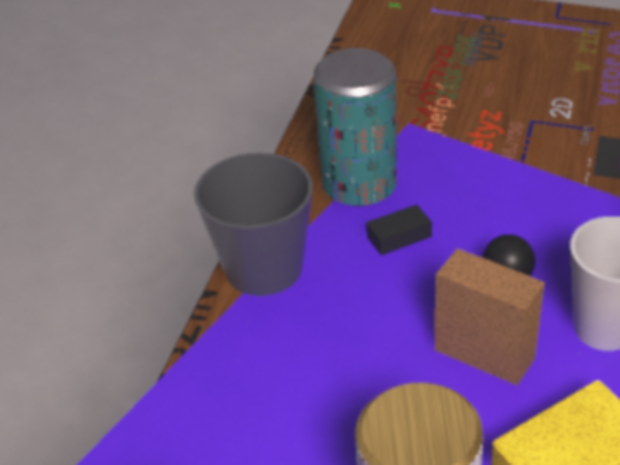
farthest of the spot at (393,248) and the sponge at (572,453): spot at (393,248)
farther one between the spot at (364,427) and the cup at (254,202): cup at (254,202)
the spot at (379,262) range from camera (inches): 34
